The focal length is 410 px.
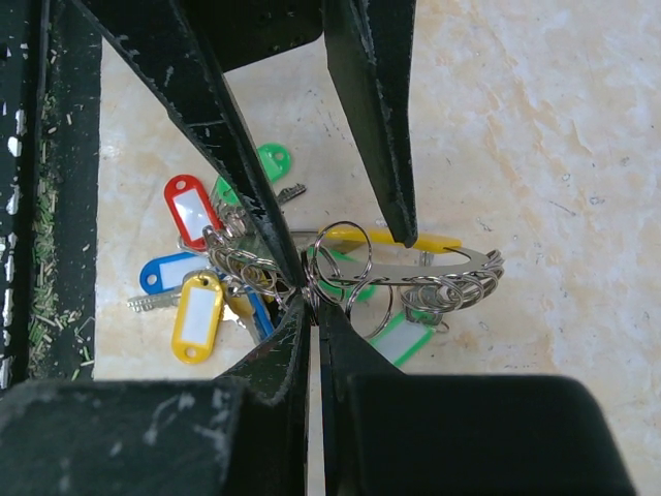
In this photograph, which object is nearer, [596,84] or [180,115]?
[180,115]

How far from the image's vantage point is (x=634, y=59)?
0.287 metres

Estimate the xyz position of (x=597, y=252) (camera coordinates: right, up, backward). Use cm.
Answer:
(17.1, -0.1, -25.6)

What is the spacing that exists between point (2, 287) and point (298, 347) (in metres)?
0.204

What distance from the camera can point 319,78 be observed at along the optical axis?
0.846 ft

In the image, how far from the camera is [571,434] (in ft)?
0.103

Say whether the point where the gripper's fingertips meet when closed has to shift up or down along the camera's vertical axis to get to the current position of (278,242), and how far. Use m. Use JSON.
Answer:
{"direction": "up", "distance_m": 0.023}

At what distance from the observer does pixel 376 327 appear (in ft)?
0.763

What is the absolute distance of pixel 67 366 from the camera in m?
0.226

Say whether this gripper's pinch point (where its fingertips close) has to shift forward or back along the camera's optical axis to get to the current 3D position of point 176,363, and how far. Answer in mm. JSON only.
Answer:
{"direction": "forward", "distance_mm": 69}

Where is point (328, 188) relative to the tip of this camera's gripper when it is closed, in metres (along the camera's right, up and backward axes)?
(0.003, 0.058, -0.096)

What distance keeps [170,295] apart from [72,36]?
0.613 feet

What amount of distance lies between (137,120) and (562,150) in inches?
10.69

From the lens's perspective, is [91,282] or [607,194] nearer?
[91,282]

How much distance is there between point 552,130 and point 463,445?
0.958 feet

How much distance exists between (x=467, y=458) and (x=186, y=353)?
21.0cm

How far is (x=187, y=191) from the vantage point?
23.5cm

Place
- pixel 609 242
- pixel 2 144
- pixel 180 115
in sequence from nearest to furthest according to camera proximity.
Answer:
pixel 180 115, pixel 2 144, pixel 609 242

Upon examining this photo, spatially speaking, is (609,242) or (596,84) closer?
(609,242)

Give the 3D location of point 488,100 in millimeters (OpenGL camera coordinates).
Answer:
(105, 100, -268)

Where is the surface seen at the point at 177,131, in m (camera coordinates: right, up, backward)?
(-0.092, 0.072, -0.242)

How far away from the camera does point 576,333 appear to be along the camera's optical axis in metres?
0.245

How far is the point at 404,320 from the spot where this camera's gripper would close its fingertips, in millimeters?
98

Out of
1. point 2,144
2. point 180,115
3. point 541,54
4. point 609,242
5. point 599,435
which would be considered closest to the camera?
point 599,435

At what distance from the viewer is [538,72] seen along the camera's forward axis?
0.277m

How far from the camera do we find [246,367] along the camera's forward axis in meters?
0.084

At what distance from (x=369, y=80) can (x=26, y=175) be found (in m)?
0.230
